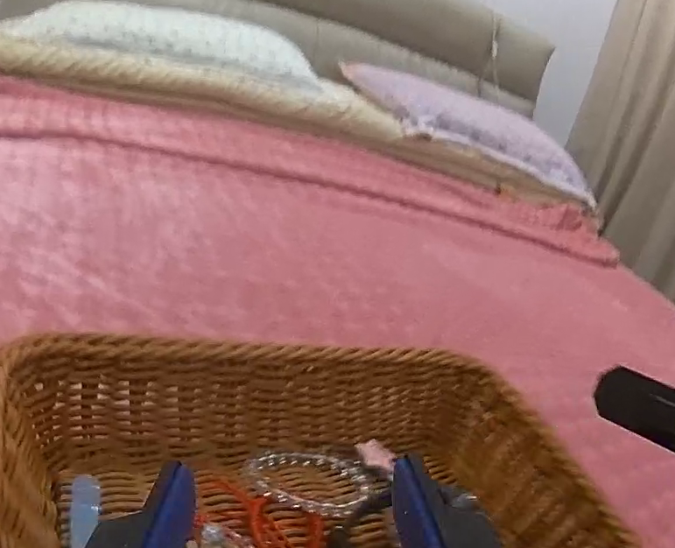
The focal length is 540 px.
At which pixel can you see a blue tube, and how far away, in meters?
[84,503], 0.182 meters

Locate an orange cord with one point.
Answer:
(290, 530)

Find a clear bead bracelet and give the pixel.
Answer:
(298, 466)

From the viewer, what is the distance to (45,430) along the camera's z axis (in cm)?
21.4

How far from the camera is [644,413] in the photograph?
0.151 metres

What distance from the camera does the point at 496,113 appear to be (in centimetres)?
142.1

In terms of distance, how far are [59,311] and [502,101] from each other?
1.884m

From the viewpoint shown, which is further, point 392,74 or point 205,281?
point 392,74

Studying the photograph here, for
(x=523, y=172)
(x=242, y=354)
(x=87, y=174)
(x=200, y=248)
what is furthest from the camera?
(x=523, y=172)

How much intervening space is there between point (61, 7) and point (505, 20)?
1534 millimetres

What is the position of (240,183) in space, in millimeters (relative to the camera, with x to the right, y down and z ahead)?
(-140, -134, 773)

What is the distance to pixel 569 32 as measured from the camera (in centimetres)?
208.2

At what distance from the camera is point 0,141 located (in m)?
0.650

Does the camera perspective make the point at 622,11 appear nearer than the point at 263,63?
No

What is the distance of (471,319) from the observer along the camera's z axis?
581 mm

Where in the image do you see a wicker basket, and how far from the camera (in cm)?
(263, 354), 26.6 cm

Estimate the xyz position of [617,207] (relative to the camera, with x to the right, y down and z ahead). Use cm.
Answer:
(121.5, -31.4, 211.2)

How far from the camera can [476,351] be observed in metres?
0.505

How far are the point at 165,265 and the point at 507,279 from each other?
20.28 inches

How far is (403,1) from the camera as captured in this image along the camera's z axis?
63.89 inches

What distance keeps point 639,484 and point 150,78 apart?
99.8cm
